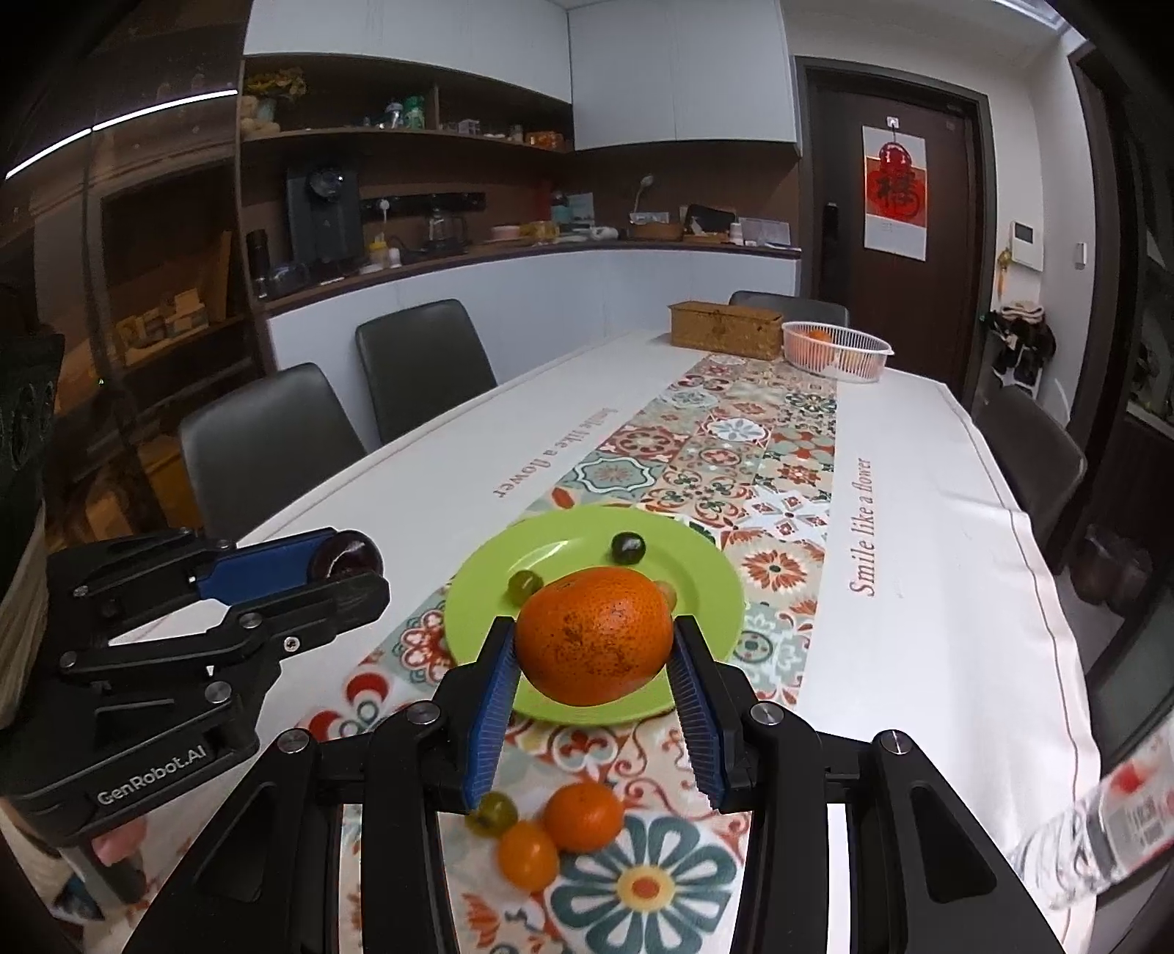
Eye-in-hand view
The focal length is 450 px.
Of the pair the orange near x=593, y=634 and the green plate near x=552, y=544, the one farther out is the green plate.
To fit around the orange near x=593, y=634, the fingers should spread 1.6 in.
The vector from the green plate near x=552, y=544 to the orange near x=593, y=634 has a length of 11.5 in.
From the viewpoint of this photo, the green tomato near x=495, y=816 is 7.3 in away.
